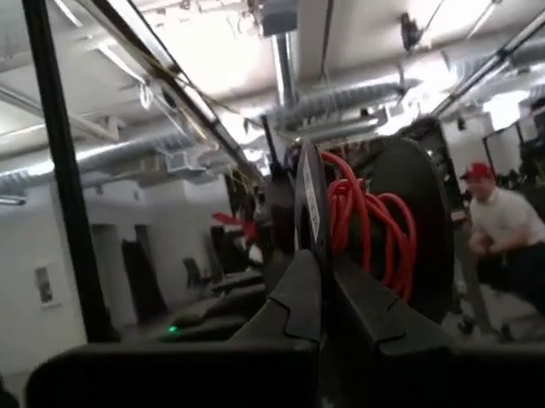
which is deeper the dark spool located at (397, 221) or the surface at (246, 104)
The surface at (246, 104) is the farther one.
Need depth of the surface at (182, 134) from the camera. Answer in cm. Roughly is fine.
The camera is 476 centimeters from the surface at (182, 134).
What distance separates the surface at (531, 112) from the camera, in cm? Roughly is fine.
The camera is 481 centimeters from the surface at (531, 112).
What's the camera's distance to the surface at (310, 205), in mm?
117 millimeters or so.
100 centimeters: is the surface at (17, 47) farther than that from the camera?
yes
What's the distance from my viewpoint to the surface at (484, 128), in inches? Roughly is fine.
The camera is 197 inches from the surface at (484, 128).
